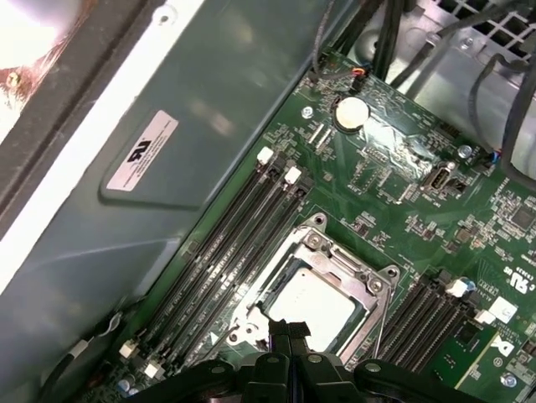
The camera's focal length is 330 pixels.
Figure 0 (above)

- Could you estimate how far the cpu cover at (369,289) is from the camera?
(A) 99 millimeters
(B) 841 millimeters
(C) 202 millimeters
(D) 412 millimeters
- (C) 202 millimeters
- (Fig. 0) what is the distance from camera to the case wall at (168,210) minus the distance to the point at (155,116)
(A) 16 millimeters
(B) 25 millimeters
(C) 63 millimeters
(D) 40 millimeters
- (C) 63 millimeters
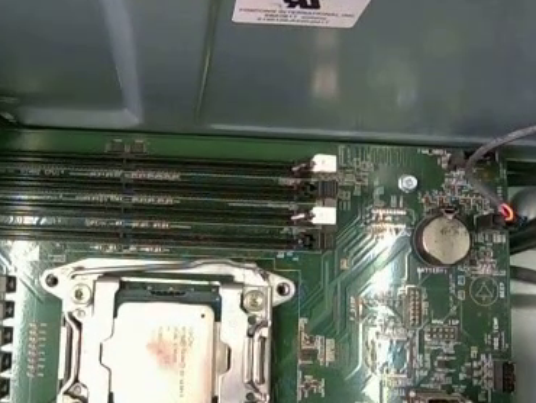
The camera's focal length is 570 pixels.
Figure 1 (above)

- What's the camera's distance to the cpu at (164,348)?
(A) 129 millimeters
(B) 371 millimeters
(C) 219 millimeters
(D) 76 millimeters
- (C) 219 millimeters
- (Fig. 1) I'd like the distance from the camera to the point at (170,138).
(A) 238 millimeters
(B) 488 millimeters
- (A) 238 millimeters
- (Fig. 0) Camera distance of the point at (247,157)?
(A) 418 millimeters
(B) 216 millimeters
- (B) 216 millimeters
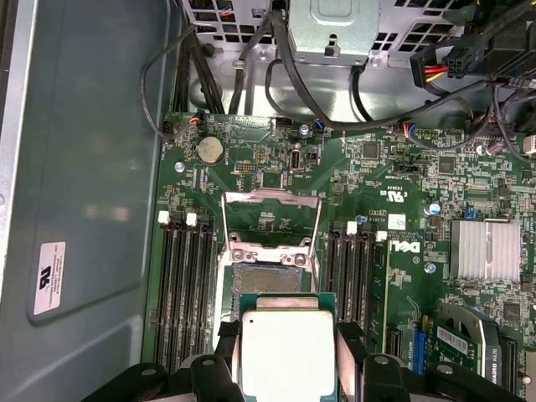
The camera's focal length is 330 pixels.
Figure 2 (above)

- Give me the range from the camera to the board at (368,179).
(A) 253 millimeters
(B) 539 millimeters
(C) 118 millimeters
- (A) 253 millimeters
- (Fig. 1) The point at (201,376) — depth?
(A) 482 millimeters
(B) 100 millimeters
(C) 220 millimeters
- (C) 220 millimeters
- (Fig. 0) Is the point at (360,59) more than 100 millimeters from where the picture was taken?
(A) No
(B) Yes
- (B) Yes
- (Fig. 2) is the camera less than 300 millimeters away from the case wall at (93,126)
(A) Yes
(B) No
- (A) Yes
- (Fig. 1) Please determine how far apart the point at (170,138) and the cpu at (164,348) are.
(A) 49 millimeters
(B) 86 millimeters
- (B) 86 millimeters
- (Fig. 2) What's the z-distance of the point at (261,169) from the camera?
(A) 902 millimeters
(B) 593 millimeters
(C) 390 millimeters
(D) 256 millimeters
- (D) 256 millimeters
